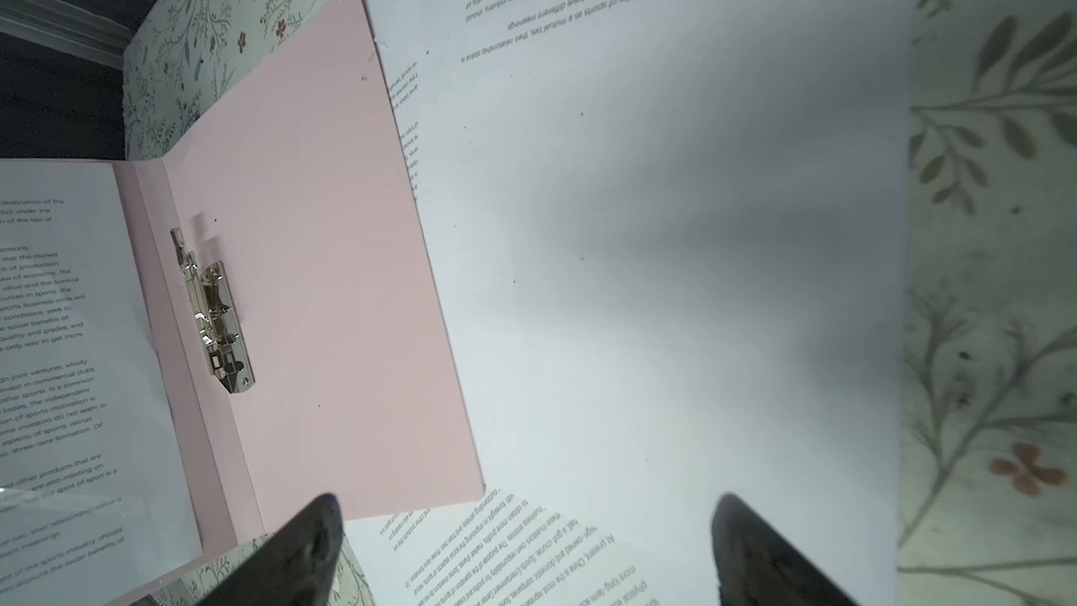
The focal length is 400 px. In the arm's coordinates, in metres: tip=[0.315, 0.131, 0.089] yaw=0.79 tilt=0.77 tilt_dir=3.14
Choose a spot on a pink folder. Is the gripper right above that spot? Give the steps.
Pink folder: at (283, 188)
Going straight down, the gripper lands at: (636, 431)
Offset right in the image: about -0.274 m
Offset up in the image: about 0.135 m
Image right, in the arm's axes = (cos(yaw), sin(yaw)) = (cos(0.79), sin(0.79)) = (0.704, 0.710)
Image up, in the arm's axes = (-sin(yaw), cos(yaw)) = (-0.710, 0.704)
Move = offset right * image right + offset up * image up = -0.274 * (0.704, 0.710) + 0.135 * (-0.710, 0.704) = (-0.289, -0.100) m
Goal = tip + move = (0.315, 0.131) + (-0.289, -0.100) = (0.026, 0.031) m
Length of the move = sqrt((-0.289)^2 + (-0.100)^2) = 0.306 m
Lined up (within 0.02 m)? 0.306 >= 0.02, so no
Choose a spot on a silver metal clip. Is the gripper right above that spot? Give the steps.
Silver metal clip: at (211, 300)
Going straight down, the gripper lands at: (636, 431)
Offset right in the image: about -0.379 m
Offset up in the image: about 0.055 m
Image right, in the arm's axes = (cos(yaw), sin(yaw)) = (cos(0.79), sin(0.79)) = (0.704, 0.710)
Image up, in the arm's axes = (-sin(yaw), cos(yaw)) = (-0.710, 0.704)
Move = offset right * image right + offset up * image up = -0.379 * (0.704, 0.710) + 0.055 * (-0.710, 0.704) = (-0.306, -0.230) m
Goal = tip + move = (0.315, 0.131) + (-0.306, -0.230) = (0.009, -0.099) m
Length of the move = sqrt((-0.306)^2 + (-0.230)^2) = 0.383 m
Lined up (within 0.02 m)? 0.383 >= 0.02, so no
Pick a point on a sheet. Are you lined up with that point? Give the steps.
Sheet: at (84, 512)
Going straight down, the gripper lands at: (636, 431)
Offset right in the image: about -0.372 m
Offset up in the image: about -0.088 m
Image right, in the arm's axes = (cos(yaw), sin(yaw)) = (cos(0.79), sin(0.79)) = (0.704, 0.710)
Image up, in the arm's axes = (-sin(yaw), cos(yaw)) = (-0.710, 0.704)
Move = offset right * image right + offset up * image up = -0.372 * (0.704, 0.710) + (-0.088) * (-0.710, 0.704) = (-0.199, -0.326) m
Goal = tip + move = (0.315, 0.131) + (-0.199, -0.326) = (0.116, -0.195) m
Length of the move = sqrt((-0.199)^2 + (-0.326)^2) = 0.382 m
Lined up (within 0.02 m)? 0.382 >= 0.02, so no
